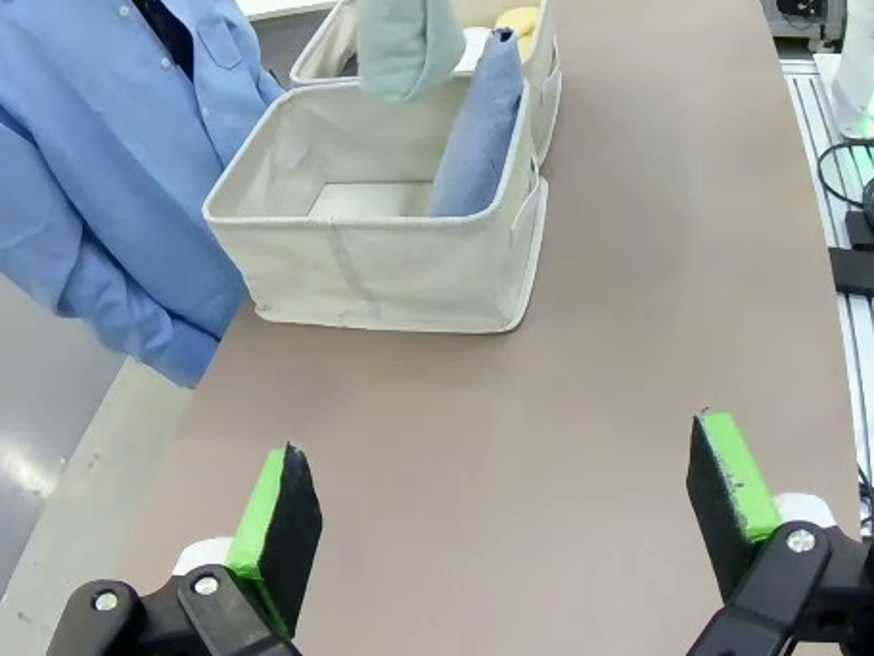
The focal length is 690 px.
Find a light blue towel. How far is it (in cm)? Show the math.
Pixel: (474, 160)
Endpoints: (457, 118), (511, 136)
Apparent size = √((511 - 457)² + (136 - 118)²) = 57 px
True size ≈ 5.4 cm
Distance = focal length · true size / apparent size = 690 · 5.4 / 57 = 65.4 cm
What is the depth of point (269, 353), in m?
0.669
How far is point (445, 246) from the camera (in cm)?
55.5
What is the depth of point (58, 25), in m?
0.639
